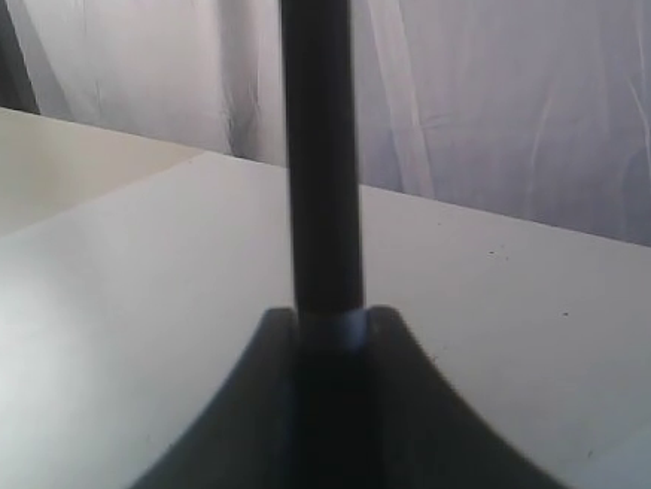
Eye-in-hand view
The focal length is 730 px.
The estimated depth of the brush handle @ (319, 97) from the camera is 0.091 metres.
The distance between the lens and the surface at (486, 400) is 0.570 metres.
Seen from the camera, the surface at (72, 285) lies at a depth of 0.912 metres.
The camera's distance to the surface at (45, 379) comes out to 0.720 metres.
Of the surface at (158, 264) and the surface at (614, 8), the more distant from the viewpoint is the surface at (158, 264).
Of the surface at (124, 239) and the surface at (212, 292), the one in front from the camera's view is the surface at (212, 292).
